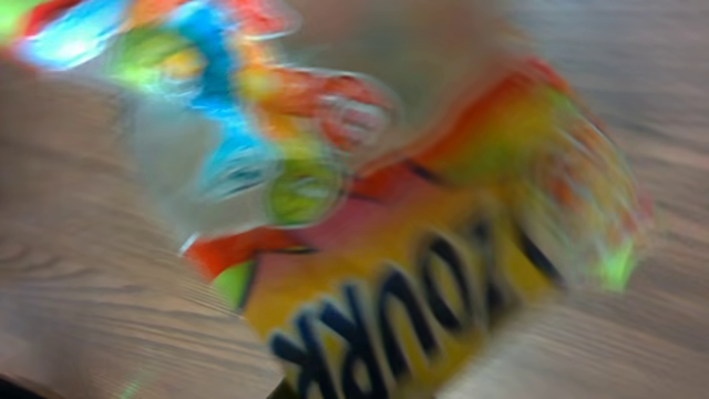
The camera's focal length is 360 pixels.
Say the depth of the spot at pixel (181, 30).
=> Its depth is about 16.8 centimeters.
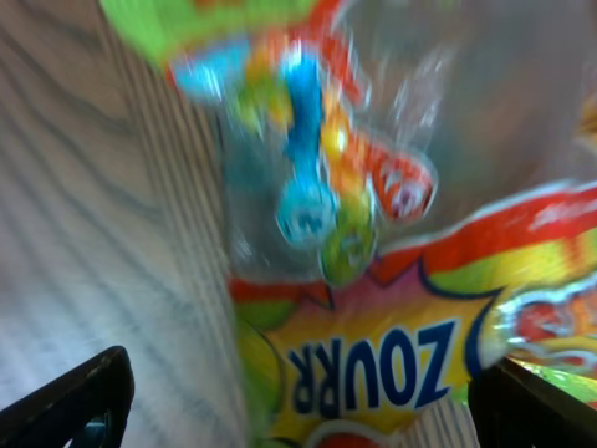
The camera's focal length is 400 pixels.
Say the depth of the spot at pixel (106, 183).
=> Its depth is about 12.9 centimeters.
